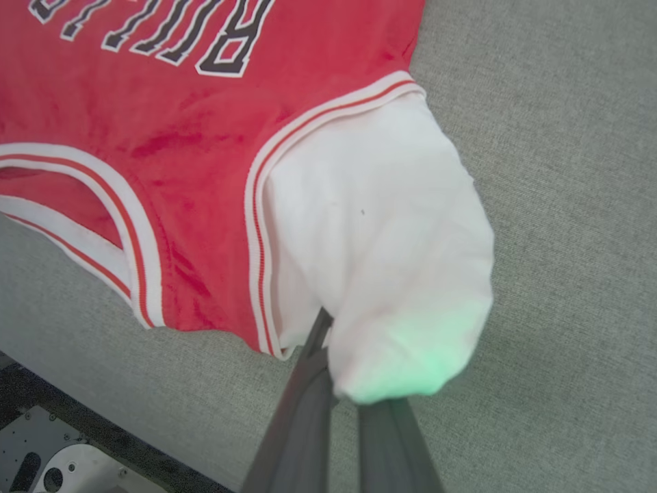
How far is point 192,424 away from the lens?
16.3cm

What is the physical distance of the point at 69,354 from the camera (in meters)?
0.179

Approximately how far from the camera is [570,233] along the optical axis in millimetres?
154

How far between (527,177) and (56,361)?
260 millimetres

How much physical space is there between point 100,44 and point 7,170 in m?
0.086

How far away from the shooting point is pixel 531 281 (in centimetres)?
15.2

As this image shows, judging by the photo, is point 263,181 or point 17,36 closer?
point 263,181

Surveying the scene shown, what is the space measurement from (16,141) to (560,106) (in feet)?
0.951

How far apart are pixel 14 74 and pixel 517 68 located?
28.2 centimetres

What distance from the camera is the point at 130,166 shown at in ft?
0.569

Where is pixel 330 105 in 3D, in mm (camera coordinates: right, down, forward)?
(1, -66, 157)

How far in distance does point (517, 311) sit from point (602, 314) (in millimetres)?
39

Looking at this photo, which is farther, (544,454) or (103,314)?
(103,314)

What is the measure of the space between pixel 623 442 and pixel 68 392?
0.879 ft

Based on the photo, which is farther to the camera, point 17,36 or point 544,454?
point 17,36

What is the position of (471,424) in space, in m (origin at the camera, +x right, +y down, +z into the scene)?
(0.063, 0.078, 0.146)

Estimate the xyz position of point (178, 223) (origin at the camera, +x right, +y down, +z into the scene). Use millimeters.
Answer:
(-72, -11, 164)

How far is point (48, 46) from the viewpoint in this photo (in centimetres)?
19.3

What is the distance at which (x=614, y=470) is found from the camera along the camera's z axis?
0.138 m

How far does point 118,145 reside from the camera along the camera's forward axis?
17.6 centimetres

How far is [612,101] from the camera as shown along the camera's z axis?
166mm
